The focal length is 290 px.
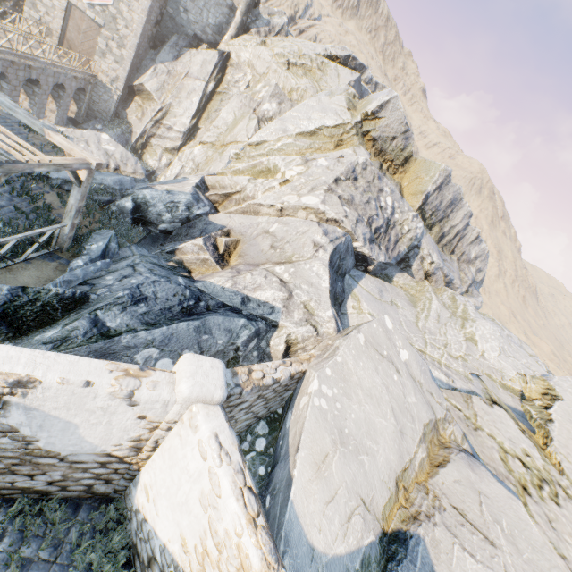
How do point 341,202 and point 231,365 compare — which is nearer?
point 231,365

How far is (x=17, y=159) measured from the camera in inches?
226

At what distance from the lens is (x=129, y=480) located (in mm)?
4812

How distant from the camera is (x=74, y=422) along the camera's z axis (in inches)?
144

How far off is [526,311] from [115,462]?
67.2 metres

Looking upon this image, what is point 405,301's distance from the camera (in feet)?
44.7

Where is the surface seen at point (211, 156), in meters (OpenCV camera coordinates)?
(-5.94, -10.27, 22.75)

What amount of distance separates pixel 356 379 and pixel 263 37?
33946 mm

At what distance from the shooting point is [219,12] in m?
27.7

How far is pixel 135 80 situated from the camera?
92.4 ft

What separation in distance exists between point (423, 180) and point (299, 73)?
15677mm

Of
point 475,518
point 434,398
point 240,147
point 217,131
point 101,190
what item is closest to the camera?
point 475,518

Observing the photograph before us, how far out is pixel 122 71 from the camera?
2731cm

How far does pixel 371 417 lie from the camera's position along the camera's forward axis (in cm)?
546

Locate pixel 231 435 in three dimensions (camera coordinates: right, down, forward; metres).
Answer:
(-0.75, 2.03, 3.88)

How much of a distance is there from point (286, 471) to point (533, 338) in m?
55.2

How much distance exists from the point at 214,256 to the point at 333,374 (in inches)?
230

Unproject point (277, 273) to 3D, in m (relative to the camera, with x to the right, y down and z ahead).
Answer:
(-0.26, -0.40, 8.74)

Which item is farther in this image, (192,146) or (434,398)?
(192,146)

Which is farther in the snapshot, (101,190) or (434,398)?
(101,190)

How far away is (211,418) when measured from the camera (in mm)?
3900

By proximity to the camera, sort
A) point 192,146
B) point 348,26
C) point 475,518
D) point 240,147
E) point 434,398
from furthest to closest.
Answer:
point 348,26 → point 192,146 → point 240,147 → point 434,398 → point 475,518

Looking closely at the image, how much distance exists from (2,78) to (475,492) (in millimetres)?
32561
